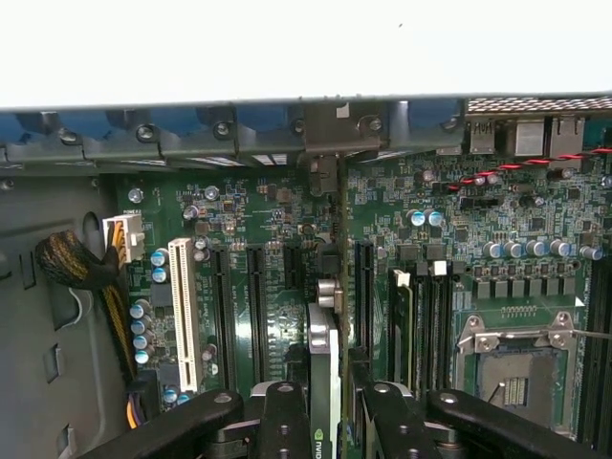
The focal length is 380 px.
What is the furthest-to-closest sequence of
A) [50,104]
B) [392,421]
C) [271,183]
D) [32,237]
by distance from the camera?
[271,183] > [32,237] > [392,421] > [50,104]

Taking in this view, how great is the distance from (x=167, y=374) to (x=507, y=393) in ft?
0.68

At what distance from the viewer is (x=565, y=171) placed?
0.680 feet

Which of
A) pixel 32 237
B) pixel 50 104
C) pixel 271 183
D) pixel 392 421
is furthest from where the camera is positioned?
pixel 271 183

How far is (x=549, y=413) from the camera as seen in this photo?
0.777 feet

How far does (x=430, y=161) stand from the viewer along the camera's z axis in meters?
0.21

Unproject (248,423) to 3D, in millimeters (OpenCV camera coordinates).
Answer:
(-14, 47, 93)

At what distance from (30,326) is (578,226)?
0.28 m

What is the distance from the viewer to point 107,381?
0.665 ft

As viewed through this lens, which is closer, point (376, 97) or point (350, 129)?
point (376, 97)

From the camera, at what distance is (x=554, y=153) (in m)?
0.18

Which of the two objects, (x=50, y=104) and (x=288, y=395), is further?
(x=288, y=395)

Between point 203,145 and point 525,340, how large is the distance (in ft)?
0.73

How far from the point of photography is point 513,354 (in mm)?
229

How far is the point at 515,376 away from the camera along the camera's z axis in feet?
0.76

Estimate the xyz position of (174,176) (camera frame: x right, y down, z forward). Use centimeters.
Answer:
(-7.2, -3.2, 20.8)

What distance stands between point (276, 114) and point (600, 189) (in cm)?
22.3

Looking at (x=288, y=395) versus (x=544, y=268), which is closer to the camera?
(x=288, y=395)

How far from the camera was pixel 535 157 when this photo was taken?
0.19 m

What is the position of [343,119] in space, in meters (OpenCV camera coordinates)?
(0.010, -0.031, 0.101)

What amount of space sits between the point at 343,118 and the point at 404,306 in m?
0.14

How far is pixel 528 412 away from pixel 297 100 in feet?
0.86

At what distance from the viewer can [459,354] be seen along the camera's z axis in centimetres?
22.8
